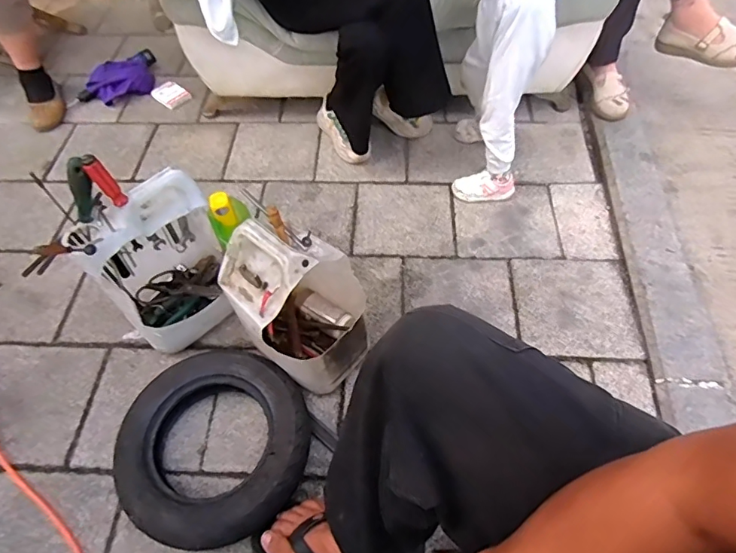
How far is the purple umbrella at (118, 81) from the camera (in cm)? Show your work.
Opposite edges: (69, 104), (154, 77)
Real span ≈ 28.0 cm
Apparent span = √((154 − 69)² + (104 − 77)²) = 89 px
Focal length ≈ 480 px
Depth = focal length × real span / apparent span = 480 × 28.0 / 89 = 151.0 cm
